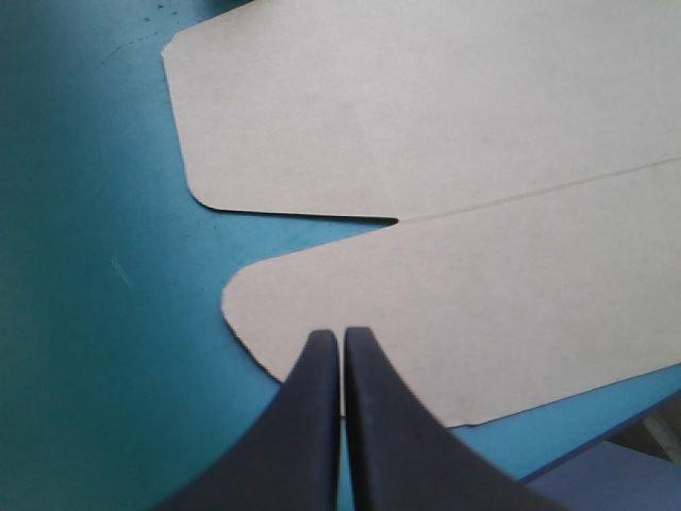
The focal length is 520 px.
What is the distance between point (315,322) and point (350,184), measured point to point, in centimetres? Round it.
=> about 7 cm
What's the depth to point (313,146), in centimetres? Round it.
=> about 28 cm
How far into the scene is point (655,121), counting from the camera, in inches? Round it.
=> about 12 in
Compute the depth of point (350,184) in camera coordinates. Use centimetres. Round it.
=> about 27 cm
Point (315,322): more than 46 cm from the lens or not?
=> no
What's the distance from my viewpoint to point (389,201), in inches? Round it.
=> about 11 in
